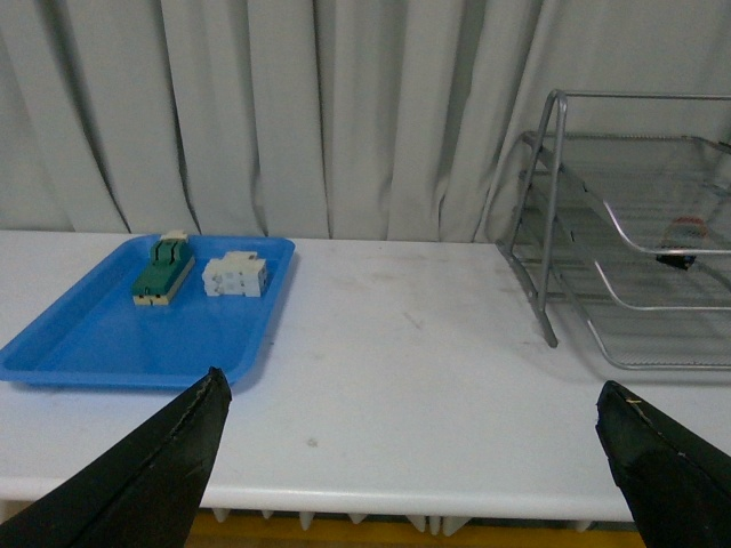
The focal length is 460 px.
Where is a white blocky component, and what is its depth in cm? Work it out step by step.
Location: (240, 273)
Endpoints: (202, 274), (266, 274)
Apparent span = 266 - 202 = 64 px
Actual span ~ 8.3 cm
Distance from the camera = focal length * actual span / apparent span = 460 * 8.3 / 64 = 59.7 cm
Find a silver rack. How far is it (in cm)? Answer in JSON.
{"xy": [656, 196], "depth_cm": 69.5}
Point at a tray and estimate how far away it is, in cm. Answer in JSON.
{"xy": [93, 339], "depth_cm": 53.2}
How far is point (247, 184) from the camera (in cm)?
70.1
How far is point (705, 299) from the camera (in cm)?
61.9
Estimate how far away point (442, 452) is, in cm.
40.4
